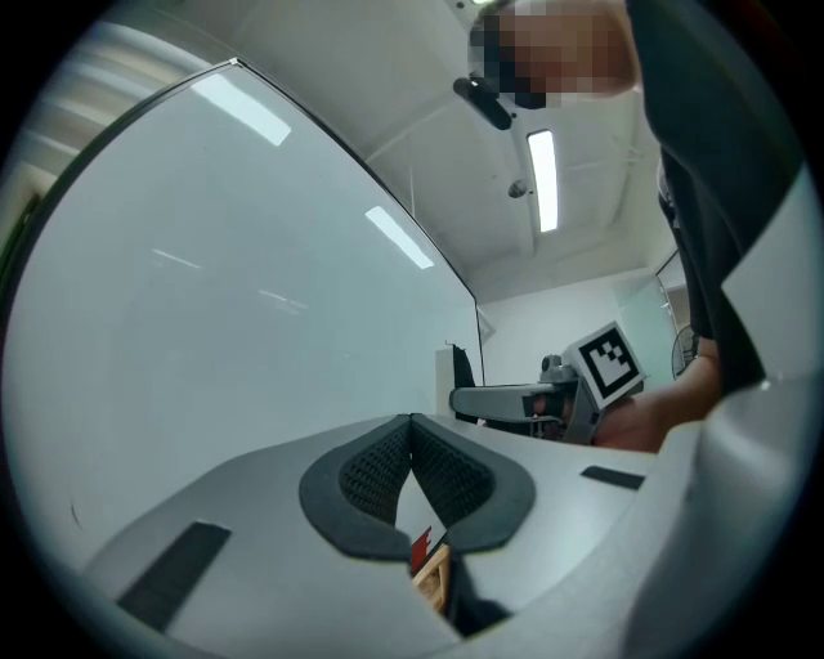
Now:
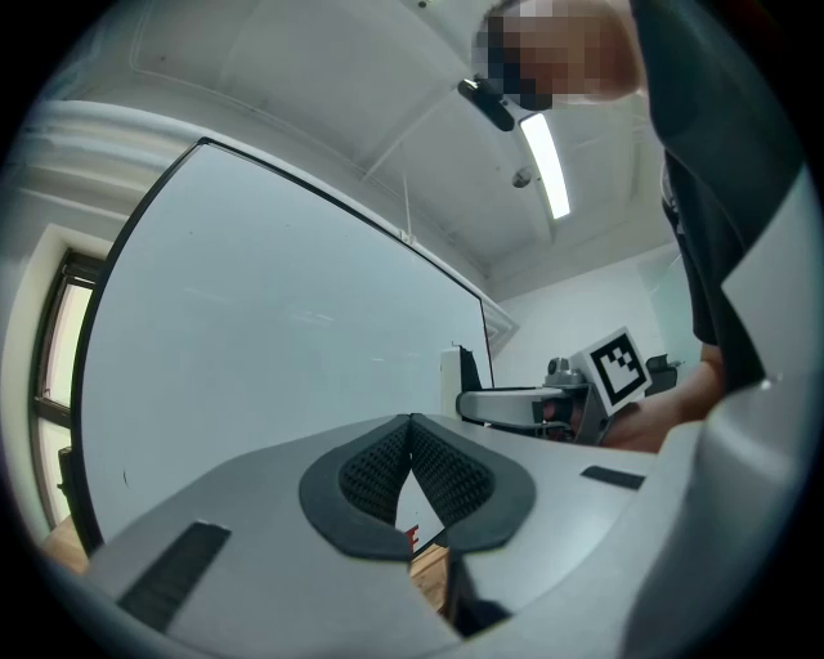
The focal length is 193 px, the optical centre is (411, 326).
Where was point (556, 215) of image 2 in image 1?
[543, 229]
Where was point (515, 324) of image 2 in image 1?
[492, 328]
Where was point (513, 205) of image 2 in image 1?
[503, 214]
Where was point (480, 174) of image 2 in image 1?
[477, 179]
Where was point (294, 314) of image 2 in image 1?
[321, 278]
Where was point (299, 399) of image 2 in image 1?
[323, 389]
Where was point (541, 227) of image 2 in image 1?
[526, 238]
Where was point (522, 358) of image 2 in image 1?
[498, 359]
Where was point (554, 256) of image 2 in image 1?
[534, 268]
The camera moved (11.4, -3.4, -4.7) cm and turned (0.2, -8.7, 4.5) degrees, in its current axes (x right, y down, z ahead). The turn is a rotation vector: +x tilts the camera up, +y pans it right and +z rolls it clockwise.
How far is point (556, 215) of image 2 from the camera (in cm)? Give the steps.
In image 1: (543, 229)
Lens distortion: too large to triangulate
Depth ≈ 166.9 cm
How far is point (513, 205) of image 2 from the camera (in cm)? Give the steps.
In image 1: (503, 214)
Lens distortion: too large to triangulate
Depth ≈ 219.6 cm
